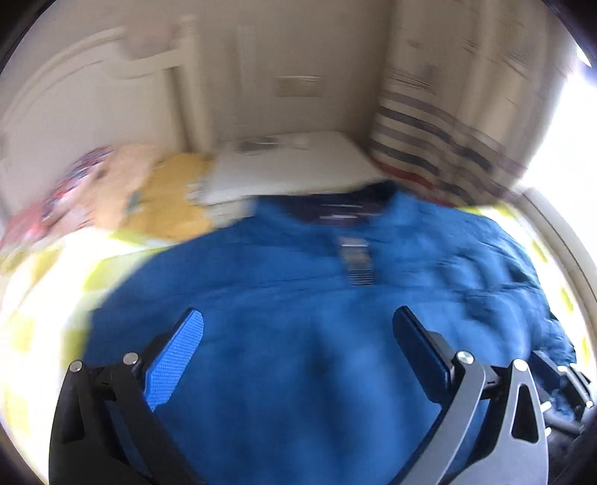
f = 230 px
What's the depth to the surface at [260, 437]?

95mm

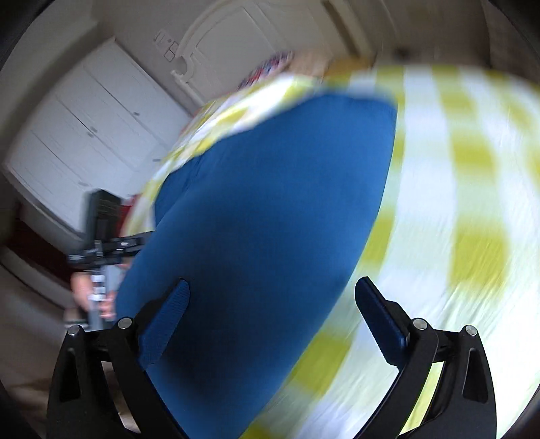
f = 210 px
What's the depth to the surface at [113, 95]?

1293mm

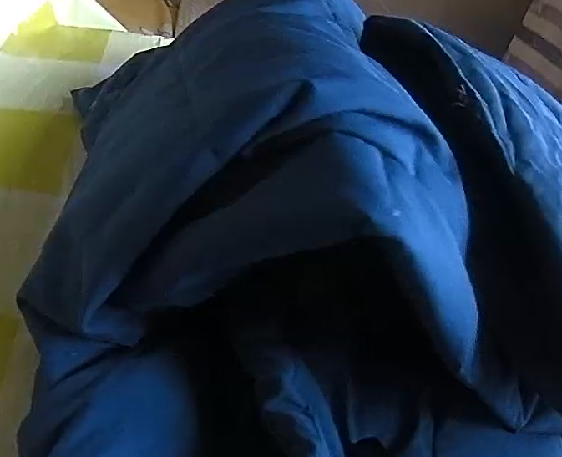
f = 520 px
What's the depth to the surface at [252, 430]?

110mm

